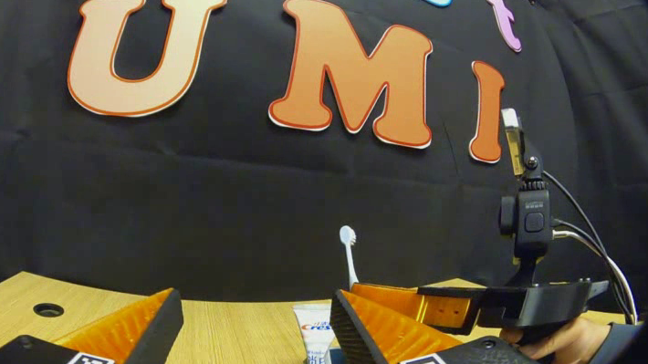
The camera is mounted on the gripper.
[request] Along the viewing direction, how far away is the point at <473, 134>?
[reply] 753 mm
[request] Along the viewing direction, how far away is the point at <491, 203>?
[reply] 781 mm
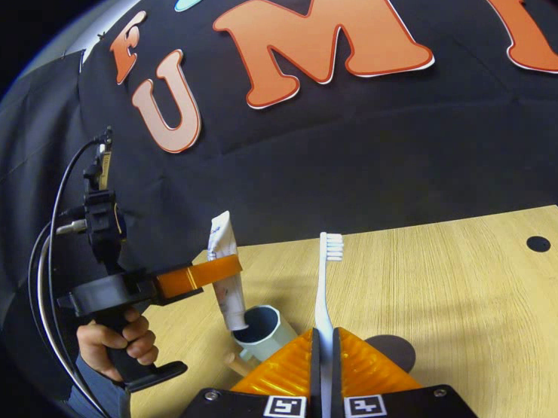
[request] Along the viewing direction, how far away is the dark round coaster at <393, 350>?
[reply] 264 mm
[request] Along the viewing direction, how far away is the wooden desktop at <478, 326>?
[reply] 221 mm
